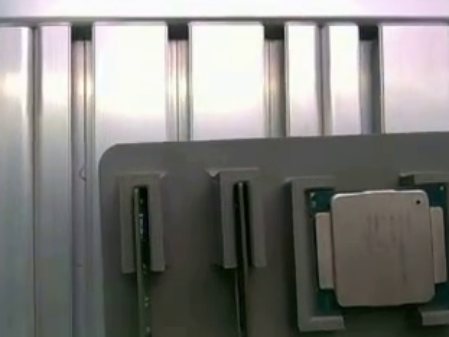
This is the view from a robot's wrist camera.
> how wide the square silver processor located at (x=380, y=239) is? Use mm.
48 mm
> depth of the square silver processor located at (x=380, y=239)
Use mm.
212 mm
